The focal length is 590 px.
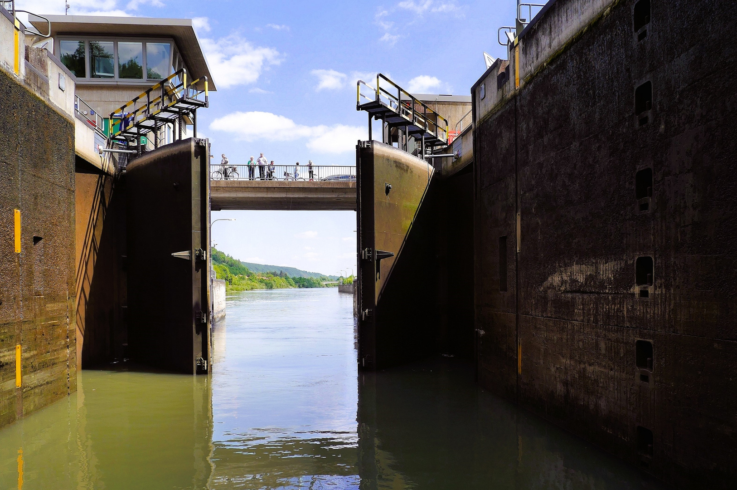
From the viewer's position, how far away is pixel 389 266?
634 inches

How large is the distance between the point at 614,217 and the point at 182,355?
456 inches

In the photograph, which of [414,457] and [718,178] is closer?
[718,178]

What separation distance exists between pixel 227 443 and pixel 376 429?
2592 mm

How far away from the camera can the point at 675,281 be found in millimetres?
6836

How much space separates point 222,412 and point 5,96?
6955 millimetres

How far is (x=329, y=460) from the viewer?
866cm

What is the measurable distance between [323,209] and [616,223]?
24.0 m

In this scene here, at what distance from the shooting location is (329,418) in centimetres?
1130

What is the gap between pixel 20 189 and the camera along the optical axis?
1048 cm

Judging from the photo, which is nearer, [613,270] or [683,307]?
[683,307]

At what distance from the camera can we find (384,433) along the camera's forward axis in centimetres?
1016

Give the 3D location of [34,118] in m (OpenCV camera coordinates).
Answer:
(-6.36, -2.41, 11.17)

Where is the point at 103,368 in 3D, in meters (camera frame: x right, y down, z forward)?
(-7.35, 3.41, 16.25)

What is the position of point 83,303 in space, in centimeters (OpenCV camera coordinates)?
(-761, 155, 1562)

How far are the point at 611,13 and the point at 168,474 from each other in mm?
8960

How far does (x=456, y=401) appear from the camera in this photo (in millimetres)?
12391

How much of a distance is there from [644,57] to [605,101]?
96 cm

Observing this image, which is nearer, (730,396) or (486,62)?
(730,396)

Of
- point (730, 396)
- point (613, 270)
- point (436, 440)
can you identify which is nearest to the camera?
point (730, 396)

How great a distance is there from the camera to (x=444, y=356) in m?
17.8

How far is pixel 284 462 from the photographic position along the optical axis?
850cm

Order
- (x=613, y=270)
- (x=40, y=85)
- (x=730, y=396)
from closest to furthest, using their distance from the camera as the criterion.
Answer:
(x=730, y=396) → (x=613, y=270) → (x=40, y=85)
